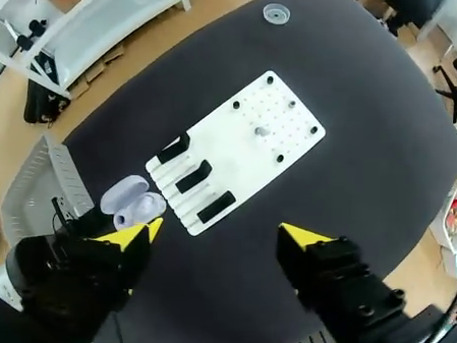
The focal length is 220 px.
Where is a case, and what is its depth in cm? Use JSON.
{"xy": [134, 202], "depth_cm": 17.3}
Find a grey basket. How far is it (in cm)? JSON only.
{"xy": [38, 186], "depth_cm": 42.2}
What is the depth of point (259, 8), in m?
0.419
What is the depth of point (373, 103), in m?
0.353
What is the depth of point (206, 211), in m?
0.332
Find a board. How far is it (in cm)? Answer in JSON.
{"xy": [243, 143], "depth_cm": 36.6}
